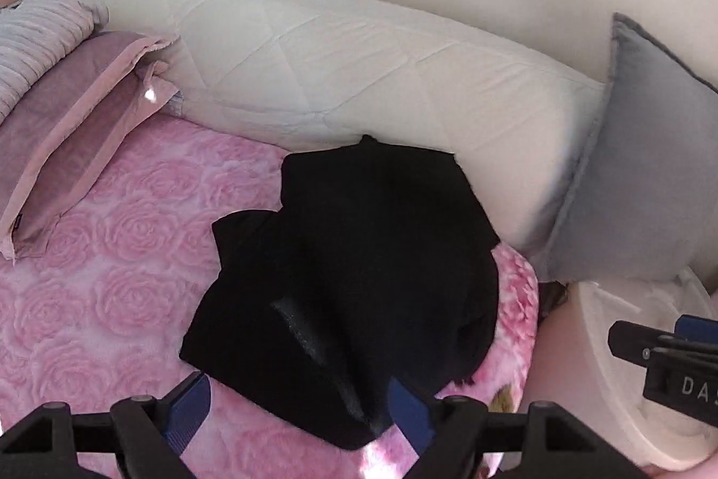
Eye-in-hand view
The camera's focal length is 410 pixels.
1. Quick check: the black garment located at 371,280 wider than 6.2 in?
yes
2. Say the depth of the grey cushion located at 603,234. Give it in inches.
The grey cushion located at 603,234 sits about 18.5 in away.
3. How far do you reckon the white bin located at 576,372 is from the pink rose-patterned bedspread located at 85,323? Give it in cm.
approx 73.7 cm
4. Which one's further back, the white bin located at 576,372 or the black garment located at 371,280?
The white bin, it's more distant.
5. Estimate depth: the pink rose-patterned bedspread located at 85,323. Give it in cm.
50.6 cm.
